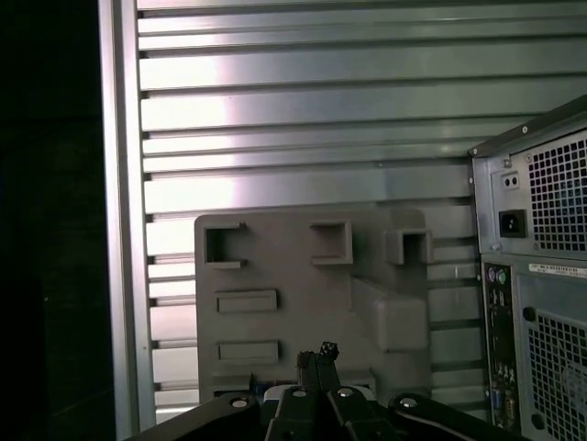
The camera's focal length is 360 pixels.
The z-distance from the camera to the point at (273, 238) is 13.4 in.
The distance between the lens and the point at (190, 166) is 13.6 in.
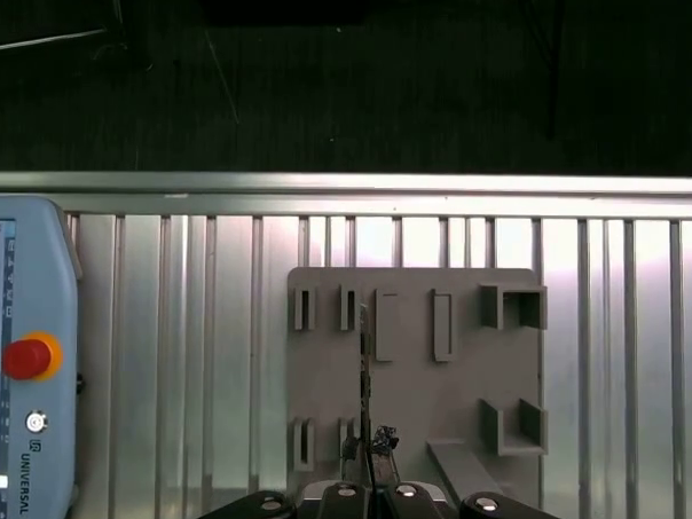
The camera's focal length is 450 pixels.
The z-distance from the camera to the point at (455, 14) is 50.4 in.
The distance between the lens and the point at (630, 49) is 50.2 in.
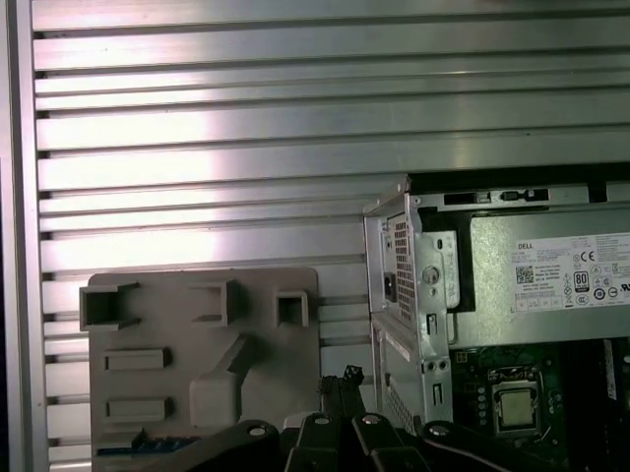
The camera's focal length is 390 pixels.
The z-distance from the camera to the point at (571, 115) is 15.5 in.
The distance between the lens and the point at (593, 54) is 15.6 in.
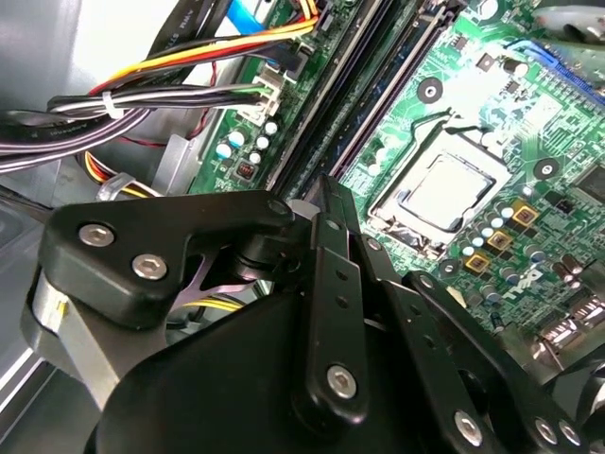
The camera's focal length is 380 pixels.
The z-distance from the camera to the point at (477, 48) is 6.5 in.
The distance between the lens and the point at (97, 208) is 3.1 in.
